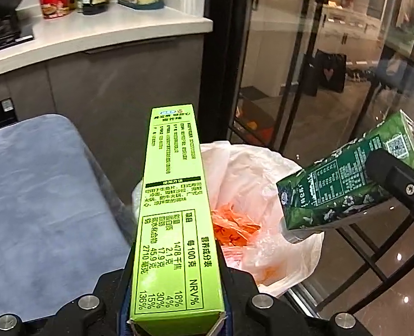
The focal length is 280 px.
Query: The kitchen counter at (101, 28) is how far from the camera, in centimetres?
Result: Around 68.8 centimetres.
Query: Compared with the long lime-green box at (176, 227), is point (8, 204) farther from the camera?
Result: Yes.
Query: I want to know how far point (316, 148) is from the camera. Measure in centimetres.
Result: Around 72.4 centimetres.
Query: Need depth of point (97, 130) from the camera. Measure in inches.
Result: Around 33.3 inches.
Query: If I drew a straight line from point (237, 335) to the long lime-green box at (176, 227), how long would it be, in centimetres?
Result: Around 4.6 centimetres.
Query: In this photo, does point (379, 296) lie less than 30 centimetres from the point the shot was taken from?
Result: No.
